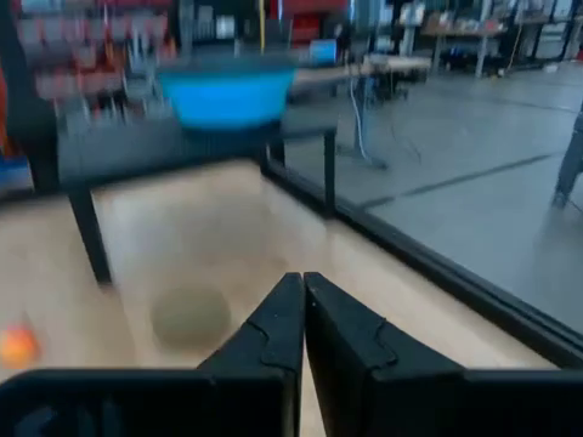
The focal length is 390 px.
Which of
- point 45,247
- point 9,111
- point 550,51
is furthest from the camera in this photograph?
point 550,51

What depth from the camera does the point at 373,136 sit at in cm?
402.5

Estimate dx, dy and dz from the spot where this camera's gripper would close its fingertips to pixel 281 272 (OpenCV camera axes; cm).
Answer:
(-1.5, 4.3, 34.1)

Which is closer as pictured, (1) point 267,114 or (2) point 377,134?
(1) point 267,114

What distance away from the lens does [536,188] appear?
109.68 inches

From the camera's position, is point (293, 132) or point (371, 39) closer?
point (293, 132)

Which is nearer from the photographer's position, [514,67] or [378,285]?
[378,285]

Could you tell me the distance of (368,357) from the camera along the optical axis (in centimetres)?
6.2

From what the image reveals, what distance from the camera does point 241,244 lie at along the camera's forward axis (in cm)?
50.9

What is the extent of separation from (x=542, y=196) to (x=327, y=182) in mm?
2681

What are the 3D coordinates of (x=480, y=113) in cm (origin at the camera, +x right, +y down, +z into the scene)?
(211.5, -118.3, 457.1)

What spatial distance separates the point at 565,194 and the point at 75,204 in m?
2.833

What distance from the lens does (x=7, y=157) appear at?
2.332m

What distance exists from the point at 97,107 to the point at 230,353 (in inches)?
93.80

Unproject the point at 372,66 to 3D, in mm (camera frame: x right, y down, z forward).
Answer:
(548, -1045, 2736)

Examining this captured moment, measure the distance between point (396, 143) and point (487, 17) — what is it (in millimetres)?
3310

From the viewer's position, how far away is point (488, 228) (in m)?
2.311

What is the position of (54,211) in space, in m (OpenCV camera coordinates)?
(-0.389, -0.011, 0.611)

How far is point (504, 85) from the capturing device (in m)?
5.635

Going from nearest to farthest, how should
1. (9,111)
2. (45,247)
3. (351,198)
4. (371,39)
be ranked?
(45,247) → (9,111) → (351,198) → (371,39)

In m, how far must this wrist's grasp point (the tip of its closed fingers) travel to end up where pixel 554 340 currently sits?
0.321

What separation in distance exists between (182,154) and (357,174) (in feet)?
9.113

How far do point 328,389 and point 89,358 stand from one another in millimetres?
332

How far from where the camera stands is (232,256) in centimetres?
48.2

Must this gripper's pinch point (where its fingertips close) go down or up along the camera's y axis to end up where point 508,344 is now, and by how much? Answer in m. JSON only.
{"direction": "down", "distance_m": 0.089}

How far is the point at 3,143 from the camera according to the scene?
2.296 meters

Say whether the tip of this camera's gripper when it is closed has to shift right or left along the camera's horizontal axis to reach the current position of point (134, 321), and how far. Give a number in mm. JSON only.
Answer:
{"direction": "left", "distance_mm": 159}
